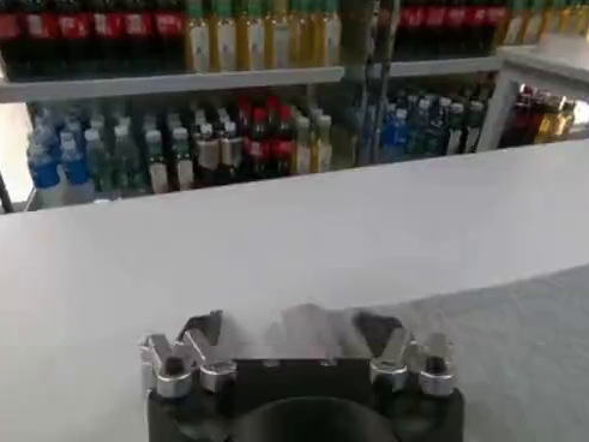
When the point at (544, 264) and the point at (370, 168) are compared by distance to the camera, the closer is the point at (544, 264).
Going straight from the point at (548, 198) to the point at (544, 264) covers 11.0 cm.
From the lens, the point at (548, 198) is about 36.9 cm away.
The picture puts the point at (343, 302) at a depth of 24.4 cm.
